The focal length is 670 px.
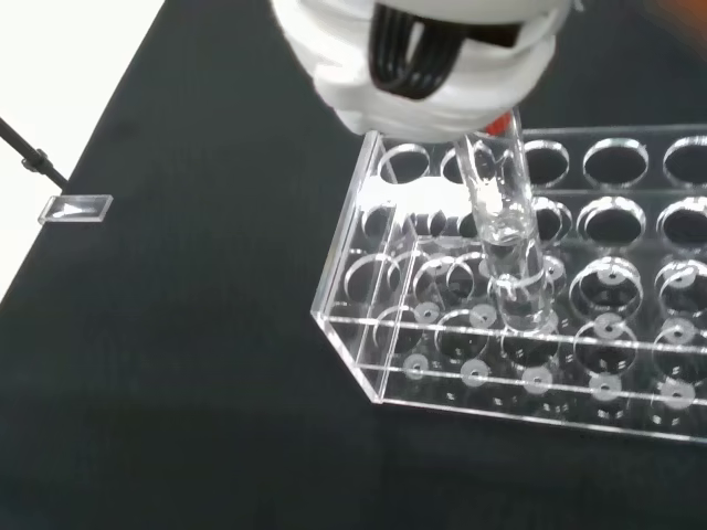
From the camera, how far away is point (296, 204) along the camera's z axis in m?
0.359

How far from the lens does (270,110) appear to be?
0.409m

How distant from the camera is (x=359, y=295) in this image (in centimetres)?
25.9

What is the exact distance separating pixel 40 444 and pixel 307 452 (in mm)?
135

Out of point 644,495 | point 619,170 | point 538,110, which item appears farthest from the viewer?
point 538,110

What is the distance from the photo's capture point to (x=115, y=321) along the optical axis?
0.349 m

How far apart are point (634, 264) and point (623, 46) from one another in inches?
5.44

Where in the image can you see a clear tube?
(507, 244)

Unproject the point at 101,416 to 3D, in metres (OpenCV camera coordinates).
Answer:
(-0.120, 0.071, 0.319)

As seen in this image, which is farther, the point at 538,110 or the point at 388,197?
the point at 538,110

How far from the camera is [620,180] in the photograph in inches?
12.12

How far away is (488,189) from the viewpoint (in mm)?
189

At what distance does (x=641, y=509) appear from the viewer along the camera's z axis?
234mm

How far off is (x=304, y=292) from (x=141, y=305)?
0.089 meters

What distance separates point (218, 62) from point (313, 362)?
0.804 feet

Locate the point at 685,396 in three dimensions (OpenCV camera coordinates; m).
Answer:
(0.120, 0.048, 0.248)

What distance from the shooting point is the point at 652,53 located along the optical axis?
1.137 ft

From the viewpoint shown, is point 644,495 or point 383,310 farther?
point 383,310
